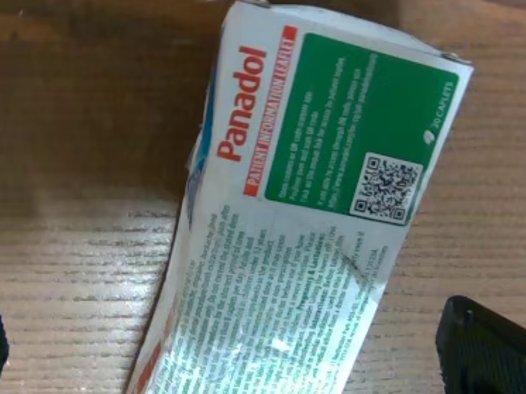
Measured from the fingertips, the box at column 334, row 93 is 53 millimeters away.
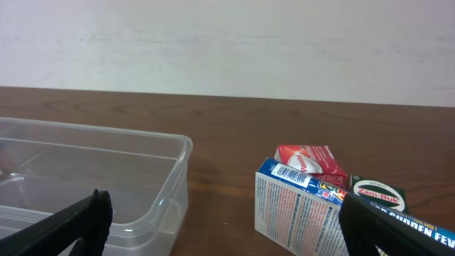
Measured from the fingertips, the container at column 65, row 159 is 299 millimeters away.
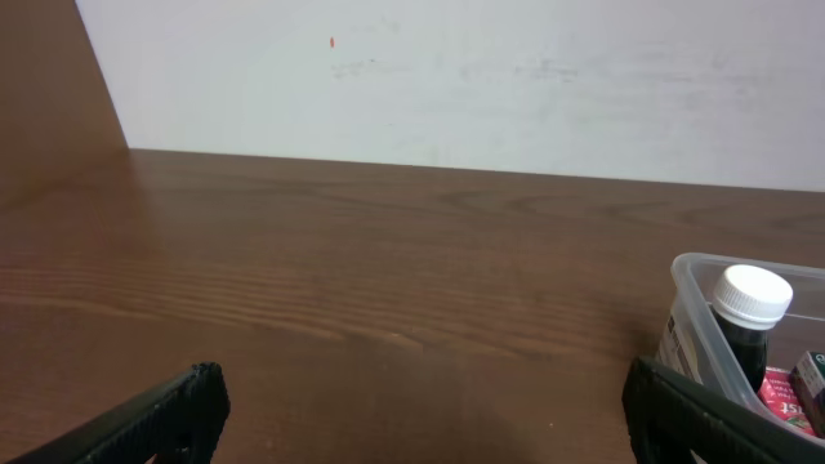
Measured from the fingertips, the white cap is 211 millimeters away.
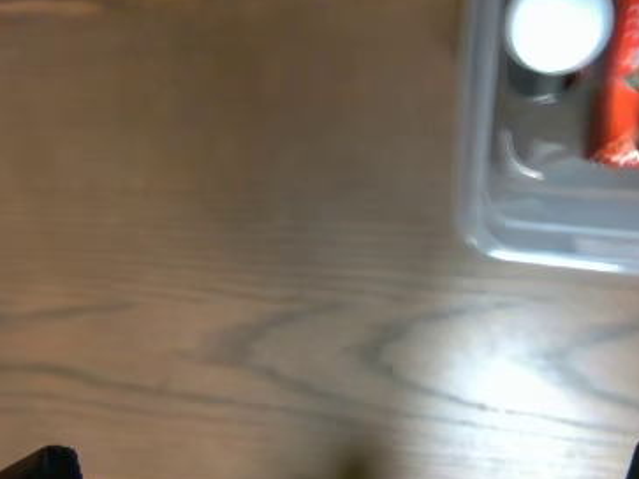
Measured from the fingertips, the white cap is 223 millimeters away.
